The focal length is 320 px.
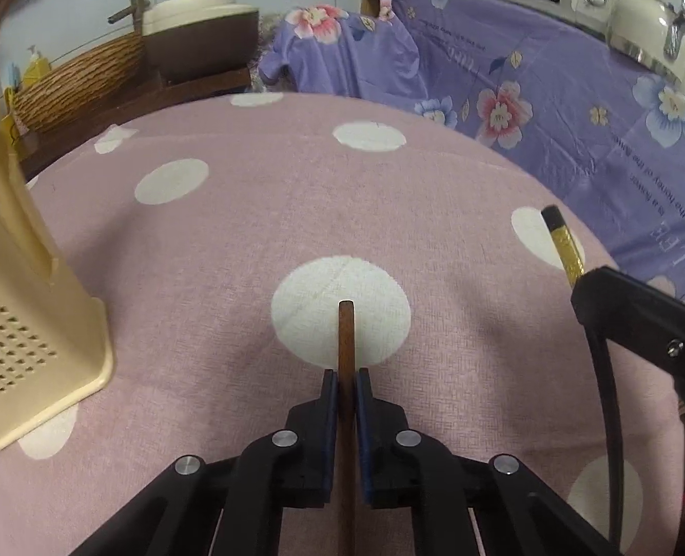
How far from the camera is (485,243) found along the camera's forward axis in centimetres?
19.6

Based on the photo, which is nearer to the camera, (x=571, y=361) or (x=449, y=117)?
(x=571, y=361)

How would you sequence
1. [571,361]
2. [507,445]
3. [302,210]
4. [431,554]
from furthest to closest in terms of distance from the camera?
[302,210]
[571,361]
[507,445]
[431,554]

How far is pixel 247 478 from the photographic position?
0.059 metres

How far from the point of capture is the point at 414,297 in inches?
6.49

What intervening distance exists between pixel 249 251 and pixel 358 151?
5.63 inches

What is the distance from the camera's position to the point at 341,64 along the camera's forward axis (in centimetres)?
53.3

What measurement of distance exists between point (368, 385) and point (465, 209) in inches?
6.54

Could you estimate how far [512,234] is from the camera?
8.07 inches

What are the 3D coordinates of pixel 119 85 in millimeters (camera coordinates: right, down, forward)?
(-482, -429, 456)

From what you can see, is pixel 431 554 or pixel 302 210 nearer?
pixel 431 554

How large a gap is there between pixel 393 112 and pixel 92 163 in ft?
1.196

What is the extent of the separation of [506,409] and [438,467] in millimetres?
85

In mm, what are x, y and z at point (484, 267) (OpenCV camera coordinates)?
(88, -7, 182)

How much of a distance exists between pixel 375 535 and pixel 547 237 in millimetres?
229

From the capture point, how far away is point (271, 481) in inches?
2.34

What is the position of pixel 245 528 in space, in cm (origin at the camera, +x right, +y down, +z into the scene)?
(-1.9, 4.7, 4.3)

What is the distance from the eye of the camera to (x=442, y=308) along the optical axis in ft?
0.529

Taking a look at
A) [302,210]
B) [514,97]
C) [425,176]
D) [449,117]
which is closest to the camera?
[302,210]

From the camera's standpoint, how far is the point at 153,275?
6.57 inches

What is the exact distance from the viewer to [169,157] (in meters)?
0.258

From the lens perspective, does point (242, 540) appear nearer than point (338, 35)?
Yes

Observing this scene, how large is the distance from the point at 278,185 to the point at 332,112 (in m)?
0.157
